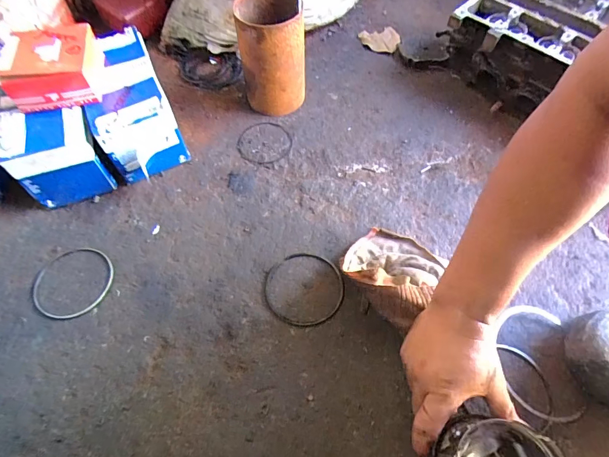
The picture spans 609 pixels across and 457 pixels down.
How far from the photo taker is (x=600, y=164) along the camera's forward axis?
30.0 centimetres

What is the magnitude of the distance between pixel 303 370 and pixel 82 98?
45.0cm

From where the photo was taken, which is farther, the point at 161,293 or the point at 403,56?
the point at 403,56

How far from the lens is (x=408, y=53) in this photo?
2.337 ft

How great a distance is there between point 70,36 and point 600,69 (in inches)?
23.61

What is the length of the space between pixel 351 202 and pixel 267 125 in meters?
0.203

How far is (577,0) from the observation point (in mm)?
620

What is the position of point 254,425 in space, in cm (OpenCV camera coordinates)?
(-5.4, 21.0, 40.8)

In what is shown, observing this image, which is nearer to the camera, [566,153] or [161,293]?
[566,153]

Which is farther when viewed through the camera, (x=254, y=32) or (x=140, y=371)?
(x=254, y=32)

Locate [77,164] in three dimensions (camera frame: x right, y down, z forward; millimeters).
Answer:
(-306, -86, 513)

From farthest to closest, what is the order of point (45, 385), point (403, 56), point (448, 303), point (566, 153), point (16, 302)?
point (403, 56) → point (16, 302) → point (45, 385) → point (448, 303) → point (566, 153)

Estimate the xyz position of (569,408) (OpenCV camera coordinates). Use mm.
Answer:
(289, 196, 415)

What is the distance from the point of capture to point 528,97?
1.975 feet

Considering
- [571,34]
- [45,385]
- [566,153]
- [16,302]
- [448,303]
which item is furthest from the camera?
[571,34]

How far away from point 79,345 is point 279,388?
24.4 cm

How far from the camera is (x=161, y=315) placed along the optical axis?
471 millimetres

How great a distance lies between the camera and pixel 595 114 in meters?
0.282

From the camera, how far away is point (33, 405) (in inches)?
16.52

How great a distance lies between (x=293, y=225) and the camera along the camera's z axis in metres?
0.537

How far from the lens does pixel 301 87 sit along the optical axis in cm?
62.2

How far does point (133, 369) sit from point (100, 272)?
5.49 inches

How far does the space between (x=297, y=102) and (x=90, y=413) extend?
0.518 metres
